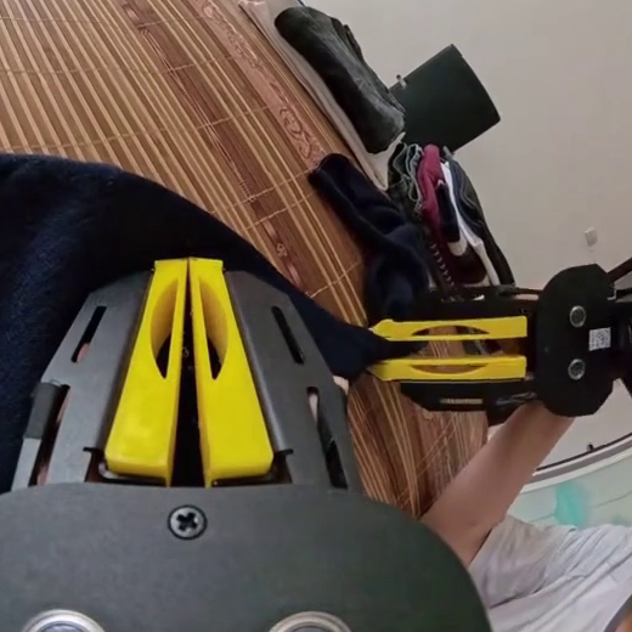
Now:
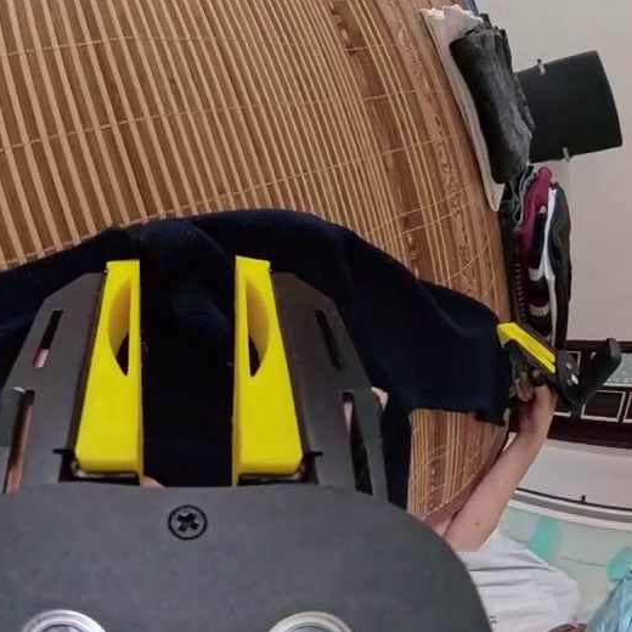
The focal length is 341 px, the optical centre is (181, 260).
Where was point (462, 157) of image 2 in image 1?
[320, 124]
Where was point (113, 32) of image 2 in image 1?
out of view
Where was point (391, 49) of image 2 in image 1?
[197, 24]
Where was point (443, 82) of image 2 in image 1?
[276, 61]
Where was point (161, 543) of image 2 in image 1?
on the gripper
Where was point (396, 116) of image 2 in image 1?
[211, 84]
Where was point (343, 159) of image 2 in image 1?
[125, 128]
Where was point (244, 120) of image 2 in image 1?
out of view
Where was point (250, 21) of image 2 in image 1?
out of view
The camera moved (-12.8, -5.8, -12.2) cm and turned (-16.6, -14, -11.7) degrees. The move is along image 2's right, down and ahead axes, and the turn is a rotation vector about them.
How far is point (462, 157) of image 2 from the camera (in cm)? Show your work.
In image 1: (320, 124)
Lens distortion: too large to triangulate
Depth by eye ~ 40.9 cm
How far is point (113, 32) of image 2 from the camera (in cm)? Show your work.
In image 1: out of view, so can't triangulate
Depth by eye ~ 21.6 cm
